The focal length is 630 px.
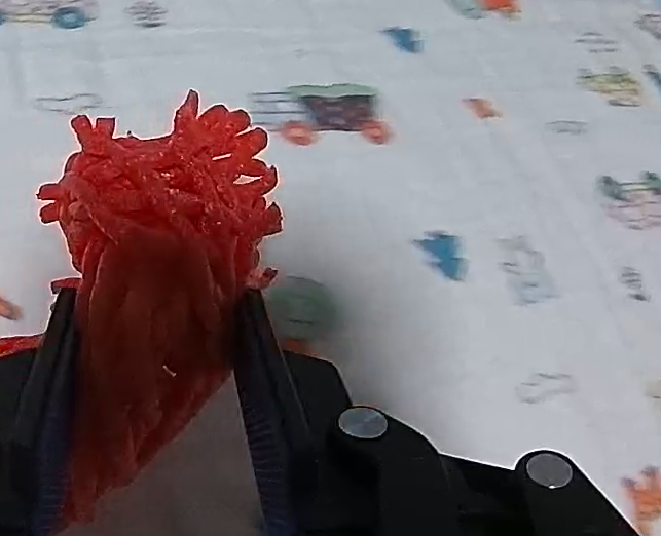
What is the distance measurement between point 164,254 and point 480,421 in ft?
0.399

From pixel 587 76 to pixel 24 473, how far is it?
0.304m

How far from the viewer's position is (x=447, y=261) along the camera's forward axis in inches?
8.29

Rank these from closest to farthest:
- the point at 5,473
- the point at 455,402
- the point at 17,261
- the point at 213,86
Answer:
the point at 5,473 → the point at 17,261 → the point at 455,402 → the point at 213,86

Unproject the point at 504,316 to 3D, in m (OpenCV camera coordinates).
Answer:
(0.058, 0.018, 0.207)

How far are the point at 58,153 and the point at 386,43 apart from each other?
0.475 ft

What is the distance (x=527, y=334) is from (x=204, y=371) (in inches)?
5.10

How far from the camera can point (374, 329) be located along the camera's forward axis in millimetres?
190

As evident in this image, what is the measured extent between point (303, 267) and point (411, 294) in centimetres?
3.6

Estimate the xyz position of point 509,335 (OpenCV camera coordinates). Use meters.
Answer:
(0.060, 0.023, 0.204)

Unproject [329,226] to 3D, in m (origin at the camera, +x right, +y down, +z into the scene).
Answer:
(0.000, -0.013, 0.203)

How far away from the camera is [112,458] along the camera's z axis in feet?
0.346

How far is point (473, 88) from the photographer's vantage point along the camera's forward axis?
259 mm

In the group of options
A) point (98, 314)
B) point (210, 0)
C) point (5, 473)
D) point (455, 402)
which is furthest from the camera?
point (210, 0)

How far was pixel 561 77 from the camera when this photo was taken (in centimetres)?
28.5

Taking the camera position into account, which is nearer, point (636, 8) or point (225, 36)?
point (225, 36)

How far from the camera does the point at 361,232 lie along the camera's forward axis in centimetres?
20.5

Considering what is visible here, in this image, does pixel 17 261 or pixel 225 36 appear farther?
pixel 225 36

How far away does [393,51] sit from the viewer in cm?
25.5

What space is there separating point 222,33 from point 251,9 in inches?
0.82

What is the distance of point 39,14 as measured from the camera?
0.685 feet

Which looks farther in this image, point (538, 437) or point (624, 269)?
point (624, 269)

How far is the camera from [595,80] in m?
0.293
